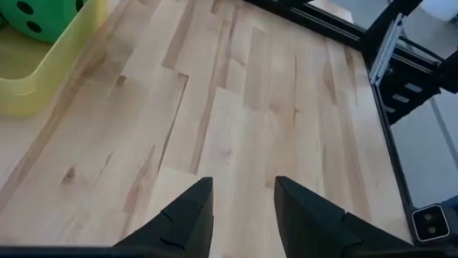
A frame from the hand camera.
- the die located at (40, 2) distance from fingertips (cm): 33
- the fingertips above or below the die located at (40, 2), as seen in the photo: below
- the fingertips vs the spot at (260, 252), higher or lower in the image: higher
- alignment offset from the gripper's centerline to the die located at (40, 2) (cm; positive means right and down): -21, -9
